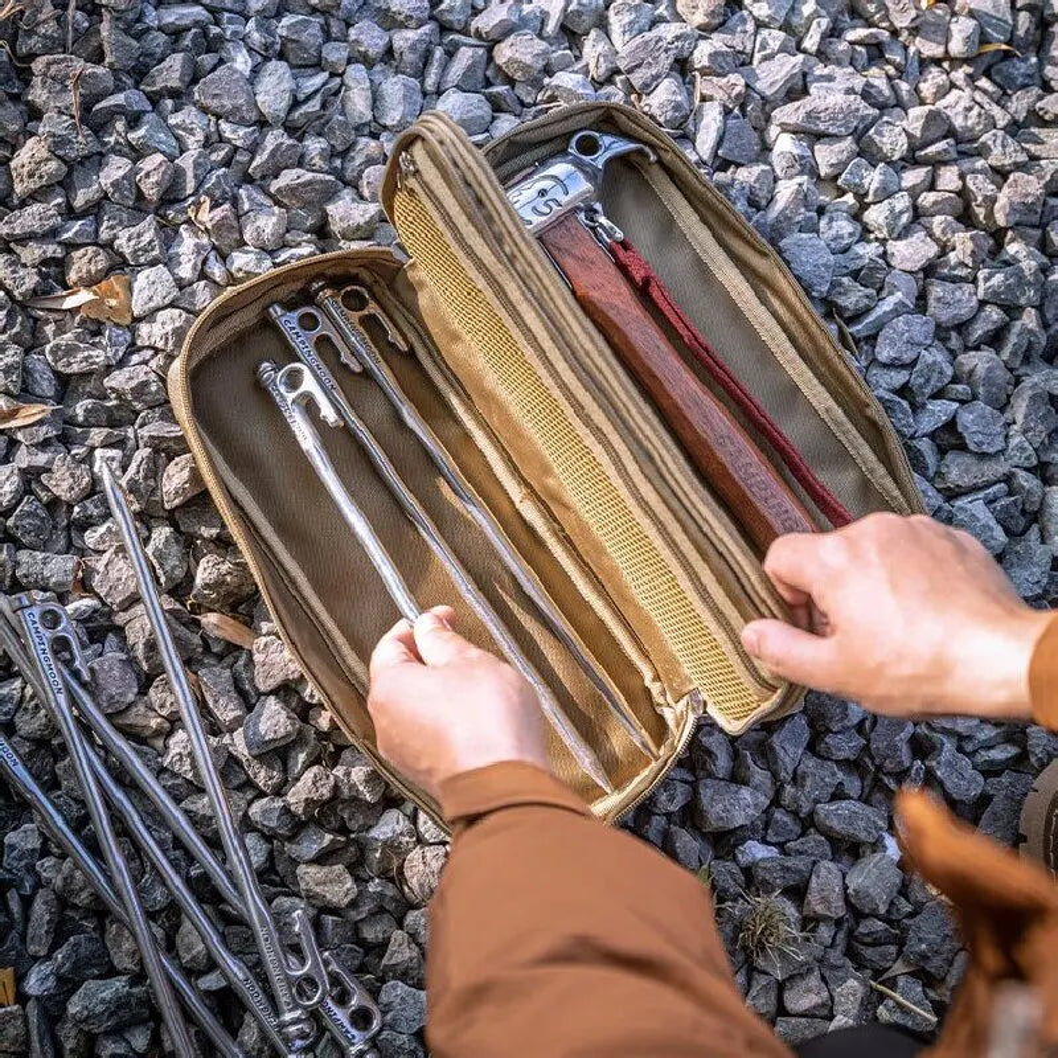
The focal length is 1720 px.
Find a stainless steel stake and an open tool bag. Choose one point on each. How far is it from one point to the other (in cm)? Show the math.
Stainless steel stake: pixel (221, 810), depth ≈ 86.6 cm
Open tool bag: pixel (540, 438), depth ≈ 85.8 cm
Difference across the image ≈ 24.7 cm
Depth difference = 86.6 − 85.8 = 0.8 cm
Distance = √(difference across the image² + depth difference²) = √(24.7² + 0.8²) = 24.7 cm
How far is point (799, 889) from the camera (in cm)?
94.4
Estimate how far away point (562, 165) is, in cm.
89.4
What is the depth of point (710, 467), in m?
0.825
